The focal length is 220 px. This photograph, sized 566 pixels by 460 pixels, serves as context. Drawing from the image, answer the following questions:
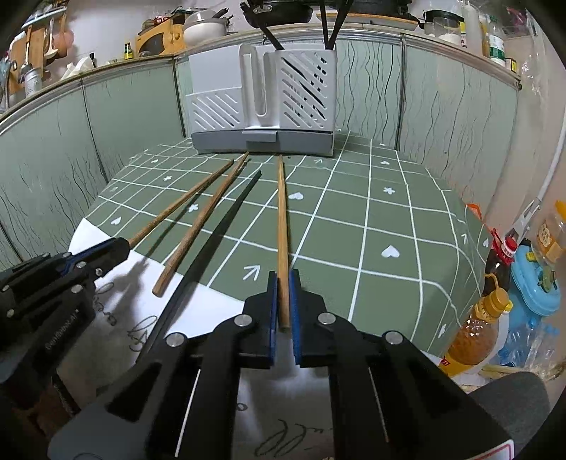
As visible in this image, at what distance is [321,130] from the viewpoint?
29.0cm

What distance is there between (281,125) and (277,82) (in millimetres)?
67

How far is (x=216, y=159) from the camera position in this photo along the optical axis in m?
0.32

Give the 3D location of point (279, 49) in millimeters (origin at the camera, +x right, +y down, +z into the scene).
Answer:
(-1, -237, 222)

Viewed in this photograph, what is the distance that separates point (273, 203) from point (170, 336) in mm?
165

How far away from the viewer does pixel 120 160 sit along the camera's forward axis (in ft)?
2.08

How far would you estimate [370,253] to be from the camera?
15.8cm

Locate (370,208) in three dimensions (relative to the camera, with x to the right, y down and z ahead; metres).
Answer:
(0.089, -0.017, 0.204)

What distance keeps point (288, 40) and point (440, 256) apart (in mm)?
729

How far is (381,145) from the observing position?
36.7 cm

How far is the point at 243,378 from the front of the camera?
92 millimetres

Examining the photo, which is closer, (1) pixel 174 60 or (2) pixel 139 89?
(2) pixel 139 89

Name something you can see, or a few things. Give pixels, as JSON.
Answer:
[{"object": "blue container", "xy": [534, 286]}]

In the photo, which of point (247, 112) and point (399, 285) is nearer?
point (399, 285)

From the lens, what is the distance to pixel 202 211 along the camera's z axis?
202 mm

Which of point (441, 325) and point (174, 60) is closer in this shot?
point (441, 325)

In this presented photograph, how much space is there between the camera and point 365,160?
306mm

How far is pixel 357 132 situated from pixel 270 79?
1.510 feet
